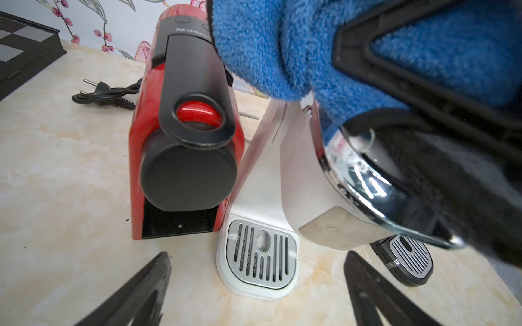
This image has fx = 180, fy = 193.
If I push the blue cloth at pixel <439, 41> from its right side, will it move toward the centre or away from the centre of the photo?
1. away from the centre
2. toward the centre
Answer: 2. toward the centre
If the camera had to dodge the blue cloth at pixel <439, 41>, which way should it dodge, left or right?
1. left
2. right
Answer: 1. left
